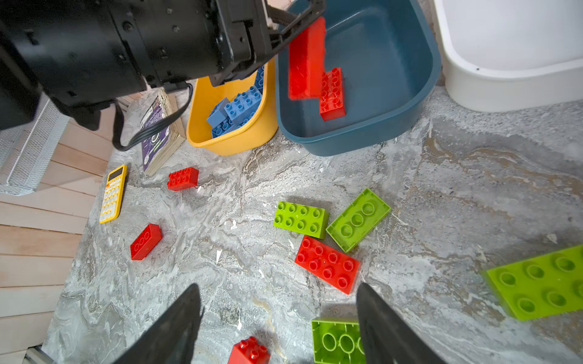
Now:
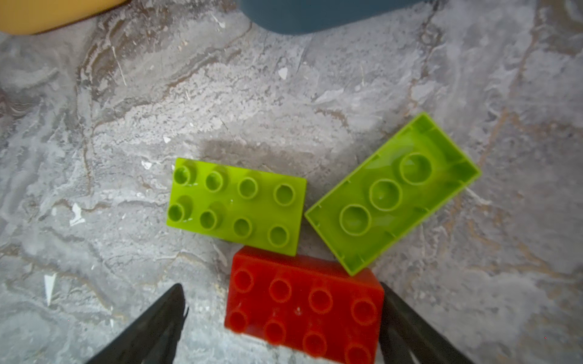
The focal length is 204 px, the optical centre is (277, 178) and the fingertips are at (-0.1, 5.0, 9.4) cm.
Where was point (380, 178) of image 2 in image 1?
[355, 213]
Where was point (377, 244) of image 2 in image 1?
[355, 240]
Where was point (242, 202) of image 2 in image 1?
[301, 216]
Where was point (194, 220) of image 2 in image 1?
[283, 223]
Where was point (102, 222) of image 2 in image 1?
[244, 228]
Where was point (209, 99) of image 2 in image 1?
[292, 179]
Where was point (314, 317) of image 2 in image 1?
[329, 264]
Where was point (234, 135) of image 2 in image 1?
[300, 193]
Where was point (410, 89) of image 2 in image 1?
[372, 176]
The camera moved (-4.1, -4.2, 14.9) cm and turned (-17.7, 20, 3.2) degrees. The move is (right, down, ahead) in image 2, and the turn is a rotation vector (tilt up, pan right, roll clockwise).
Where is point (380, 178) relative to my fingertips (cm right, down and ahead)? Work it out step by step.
In image 1: (355, 213)
Lens distortion: small
With the camera's turn undone = (355, 213) rotated by (17.7, -20, -3.2) degrees = (280, 146)
Disparity in x = 280 − 380 = -100 px
Pixels from centre = 280 − 277 = 3 px
Depth = (focal length × move right − pixels from centre × move ahead) ÷ disparity = (204 × (-4.1) − 3 × 14.9) ÷ (-100) = (-836.4 − 44.7) ÷ (-100) = -881.1 ÷ (-100) = 8.8 cm
Right of the camera = (x − centre x) × depth ÷ focal length = (380 − 277) × 8.8 ÷ 204 = 4.4 cm
Down from the camera = (y − centre y) × depth ÷ focal length = (178 − 178) × 8.8 ÷ 204 = 0.0 cm
Offset = (right, down, depth) − fingertips = (4.4, 0.0, 8.8) − (-0.1, 5.0, 9.4) = (4.5, -5.0, -0.6) cm
If I closed now, would that point be between the fingertips? no
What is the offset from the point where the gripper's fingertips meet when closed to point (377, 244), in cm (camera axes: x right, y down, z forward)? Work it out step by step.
In image 1: (355, 240)
Lens distortion: small
With the camera's turn undone = (355, 240) rotated by (17.7, -20, -3.2) degrees = (280, 171)
Disparity in x = 280 − 377 = -97 px
Pixels from centre = 280 − 277 = 3 px
Depth = (focal length × move right − pixels from centre × move ahead) ÷ disparity = (204 × (-4.1) − 3 × 14.9) ÷ (-97) = (-836.4 − 44.7) ÷ (-97) = -881.1 ÷ (-97) = 9.1 cm
Right of the camera = (x − centre x) × depth ÷ focal length = (377 − 277) × 9.1 ÷ 204 = 4.5 cm
Down from the camera = (y − centre y) × depth ÷ focal length = (244 − 178) × 9.1 ÷ 204 = 2.9 cm
Offset = (right, down, depth) − fingertips = (4.5, 2.9, 9.1) − (-0.1, 5.0, 9.4) = (4.6, -2.1, -0.3) cm
If I closed now, would that point be between the fingertips? no
